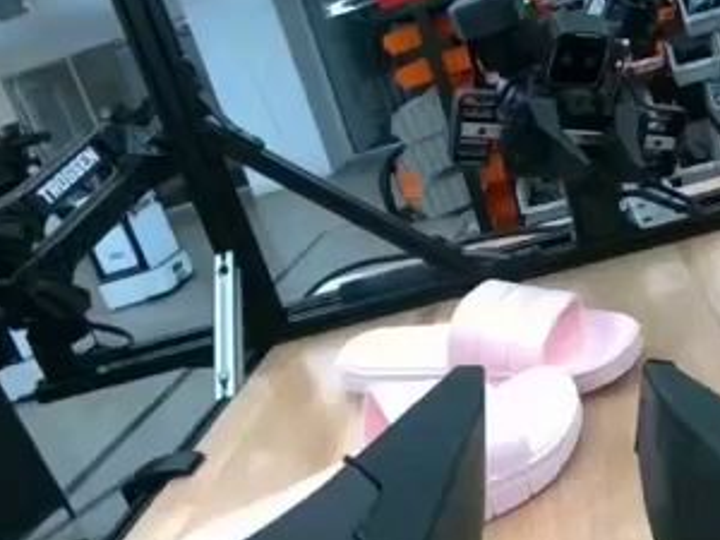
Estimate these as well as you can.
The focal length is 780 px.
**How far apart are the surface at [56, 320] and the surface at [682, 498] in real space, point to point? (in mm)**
862

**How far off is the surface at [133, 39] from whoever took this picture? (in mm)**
750

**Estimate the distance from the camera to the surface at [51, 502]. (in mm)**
2690

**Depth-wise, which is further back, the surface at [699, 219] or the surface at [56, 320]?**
surface at [56, 320]

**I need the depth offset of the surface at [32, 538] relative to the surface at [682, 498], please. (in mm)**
2525

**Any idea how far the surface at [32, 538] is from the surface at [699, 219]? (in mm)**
2490

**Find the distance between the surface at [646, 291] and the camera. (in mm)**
623

